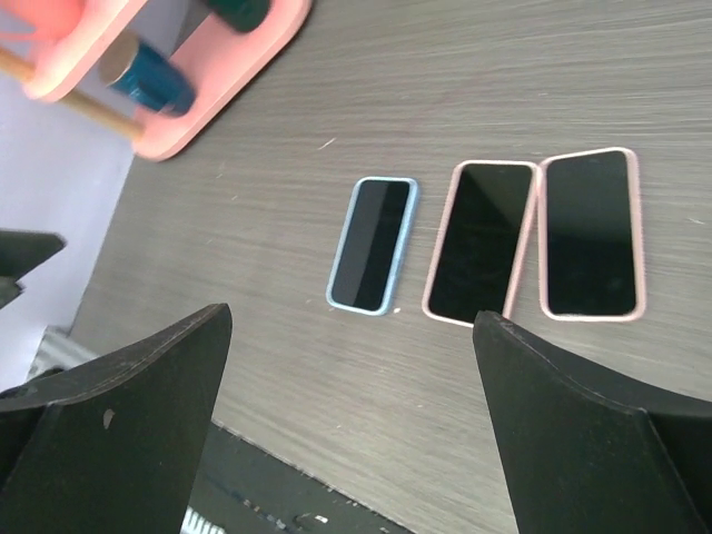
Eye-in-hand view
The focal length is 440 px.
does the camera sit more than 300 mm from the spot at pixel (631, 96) Yes
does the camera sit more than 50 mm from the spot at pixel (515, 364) Yes
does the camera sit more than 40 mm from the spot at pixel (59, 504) Yes
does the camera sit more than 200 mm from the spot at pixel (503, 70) Yes
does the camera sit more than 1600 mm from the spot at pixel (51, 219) No
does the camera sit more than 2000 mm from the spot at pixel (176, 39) No
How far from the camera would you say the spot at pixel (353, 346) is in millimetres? Looks like 464 mm.
